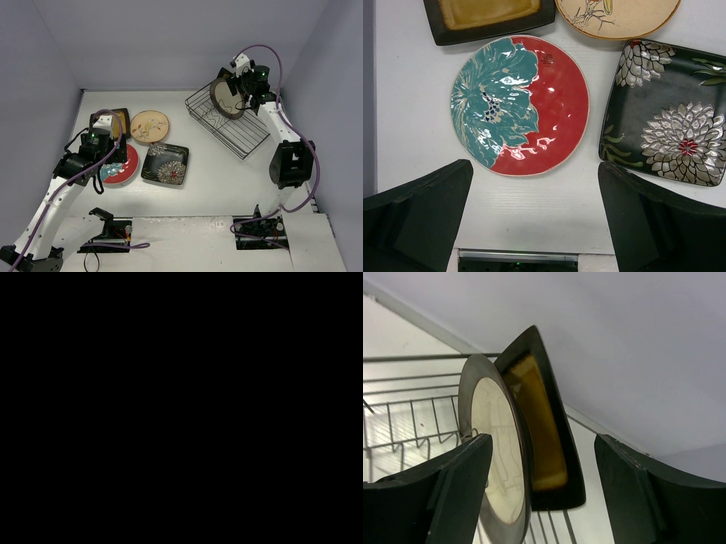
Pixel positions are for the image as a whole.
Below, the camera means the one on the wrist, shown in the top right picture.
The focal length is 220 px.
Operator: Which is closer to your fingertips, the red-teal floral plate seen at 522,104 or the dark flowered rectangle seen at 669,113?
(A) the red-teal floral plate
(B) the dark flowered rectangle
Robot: (A) the red-teal floral plate
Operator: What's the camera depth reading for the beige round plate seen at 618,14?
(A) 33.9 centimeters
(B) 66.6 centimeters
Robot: (A) 33.9 centimeters
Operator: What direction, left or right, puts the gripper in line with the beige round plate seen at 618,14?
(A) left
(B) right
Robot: (B) right
